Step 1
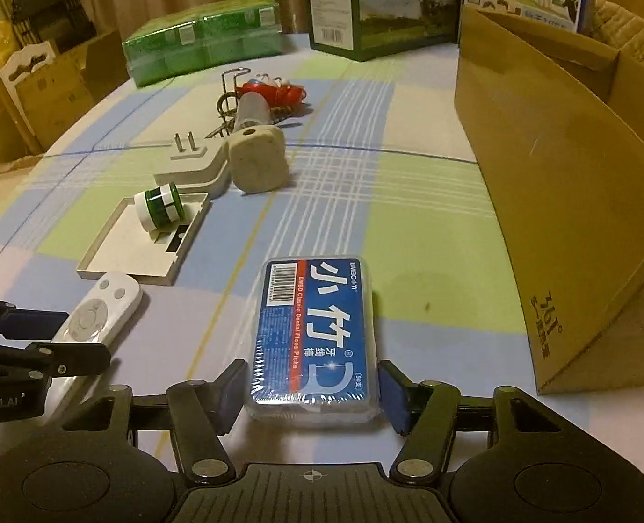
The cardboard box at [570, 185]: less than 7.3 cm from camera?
no
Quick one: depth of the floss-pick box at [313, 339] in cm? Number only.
13.2
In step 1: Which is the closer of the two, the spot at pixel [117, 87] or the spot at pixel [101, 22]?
spot at pixel [117, 87]
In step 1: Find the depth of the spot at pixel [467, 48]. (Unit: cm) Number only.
27.8
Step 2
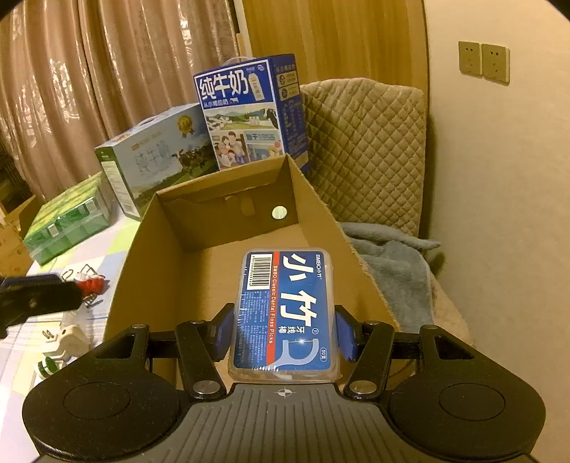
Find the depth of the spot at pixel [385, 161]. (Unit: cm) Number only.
67.2
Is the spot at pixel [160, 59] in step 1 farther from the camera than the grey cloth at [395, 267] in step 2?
no
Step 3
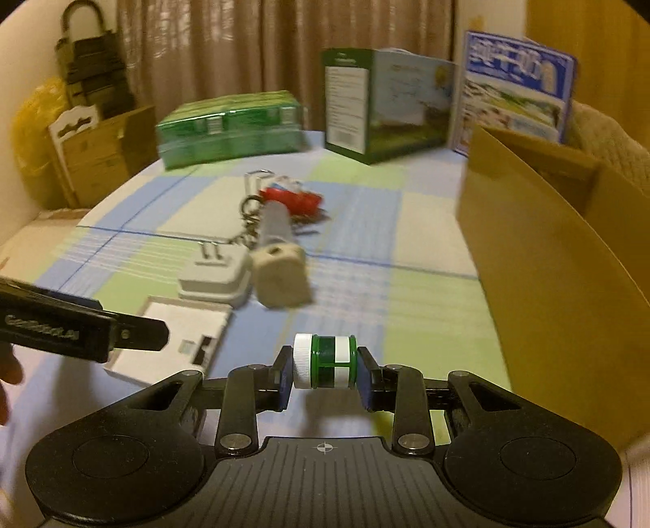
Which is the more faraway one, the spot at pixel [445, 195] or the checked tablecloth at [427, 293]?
spot at pixel [445, 195]
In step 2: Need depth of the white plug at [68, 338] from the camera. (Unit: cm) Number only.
27.8
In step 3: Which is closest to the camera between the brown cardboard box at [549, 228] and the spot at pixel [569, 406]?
spot at pixel [569, 406]
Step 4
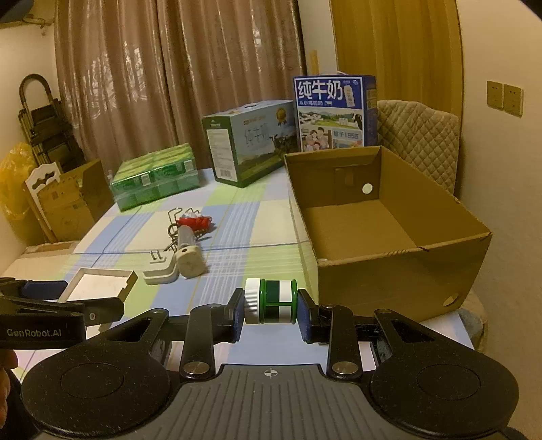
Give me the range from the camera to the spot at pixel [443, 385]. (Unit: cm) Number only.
4.3
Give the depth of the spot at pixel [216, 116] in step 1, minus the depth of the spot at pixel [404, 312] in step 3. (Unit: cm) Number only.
13.3
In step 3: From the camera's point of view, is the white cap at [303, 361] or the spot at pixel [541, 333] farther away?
spot at pixel [541, 333]
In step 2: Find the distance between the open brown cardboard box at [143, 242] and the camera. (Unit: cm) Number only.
29.2
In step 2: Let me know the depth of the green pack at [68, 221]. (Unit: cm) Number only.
50.8
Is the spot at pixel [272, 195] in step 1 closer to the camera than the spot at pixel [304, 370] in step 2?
no
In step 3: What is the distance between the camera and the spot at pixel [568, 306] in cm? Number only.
12.7
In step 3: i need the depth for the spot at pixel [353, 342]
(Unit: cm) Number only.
14.0
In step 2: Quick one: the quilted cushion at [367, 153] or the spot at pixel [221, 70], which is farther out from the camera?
quilted cushion at [367, 153]
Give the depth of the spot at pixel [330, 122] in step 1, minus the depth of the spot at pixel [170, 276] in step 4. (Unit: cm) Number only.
-6.1
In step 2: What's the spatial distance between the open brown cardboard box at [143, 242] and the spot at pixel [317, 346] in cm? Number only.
26.6
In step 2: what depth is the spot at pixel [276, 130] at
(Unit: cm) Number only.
50.3
